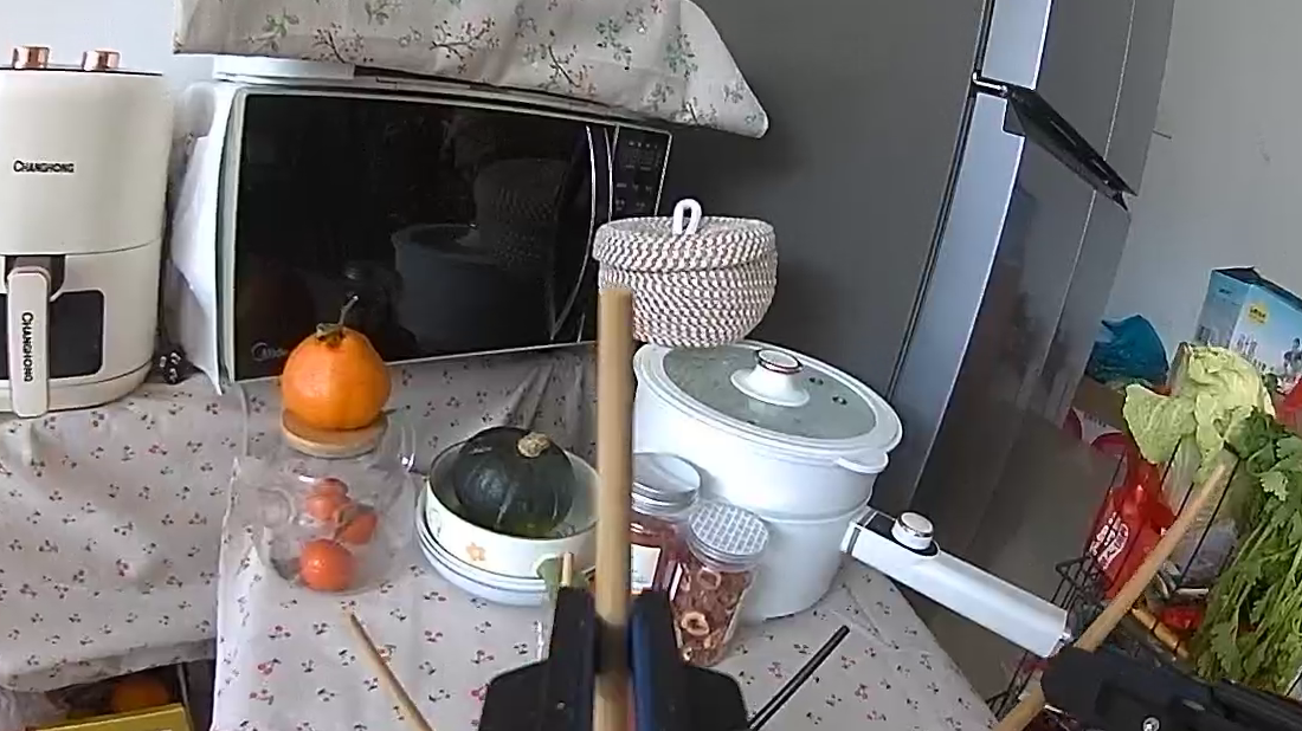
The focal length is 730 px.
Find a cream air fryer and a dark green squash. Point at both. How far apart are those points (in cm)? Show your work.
Cream air fryer: at (47, 160), depth ≈ 40.7 cm
Dark green squash: at (514, 480), depth ≈ 55.6 cm
Gap across the image ≈ 43.5 cm
Depth gap = 55.6 − 40.7 = 14.9 cm
Distance = √(gap across the image² + depth gap²) = √(43.5² + 14.9²) = 46.0 cm
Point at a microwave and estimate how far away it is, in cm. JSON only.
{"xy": [436, 214], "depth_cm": 60.9}
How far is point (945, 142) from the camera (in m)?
0.67
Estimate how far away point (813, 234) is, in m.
0.82
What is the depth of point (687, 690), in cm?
9.2
